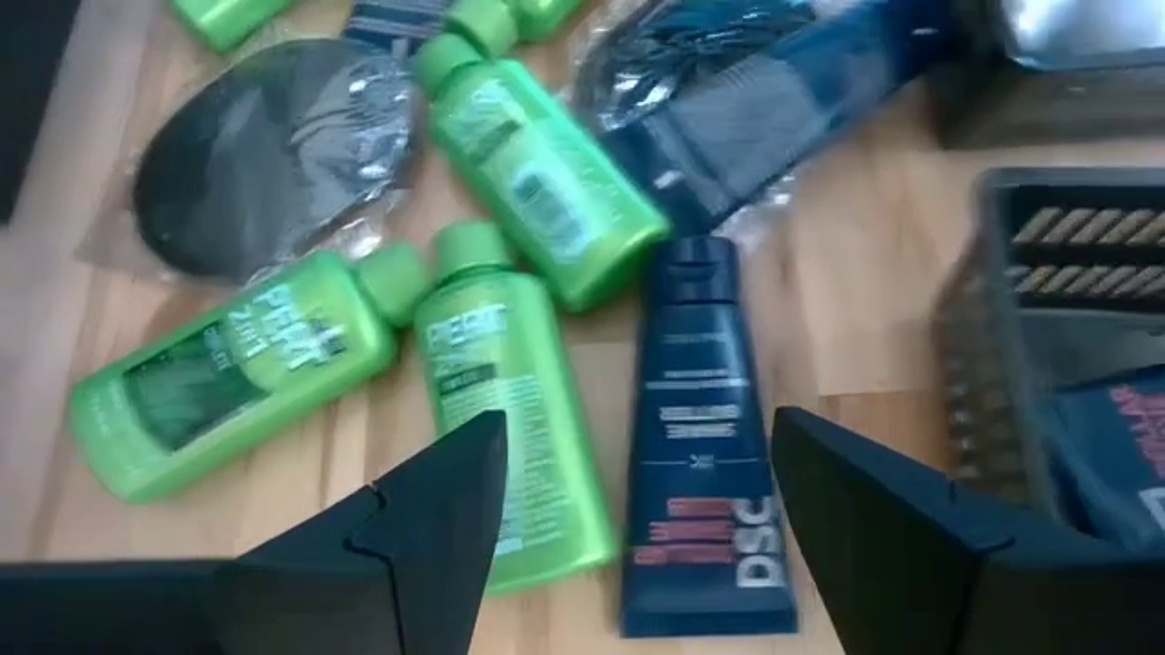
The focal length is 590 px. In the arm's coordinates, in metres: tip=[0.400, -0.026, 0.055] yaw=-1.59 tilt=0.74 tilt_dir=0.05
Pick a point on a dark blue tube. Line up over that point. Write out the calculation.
Dark blue tube: pixel (701, 428)
Where the gripper would land: (646, 467)
Error right in the image ≈ 0.014 m
Error up in the image ≈ 0.009 m
Image right, in the arm's axes = (cos(yaw), sin(yaw)) = (cos(-1.59), sin(-1.59)) = (-0.019, -1.000)
Image up, in the arm's axes = (-sin(yaw), cos(yaw)) = (1.000, -0.019)
Move = error right × image right + error up × image up = 0.014 × (-0.019, -1.000) + 0.009 × (1.000, -0.019) = (0.009, -0.014) m
Goal = tip + move = (0.400, -0.026) + (0.009, -0.014) = (0.409, -0.040) m
Length of the move = √(0.009² + (-0.014)²) = 0.017 m
Lined up before moving (within 0.02 m)? 0.017 < 0.02, so yes
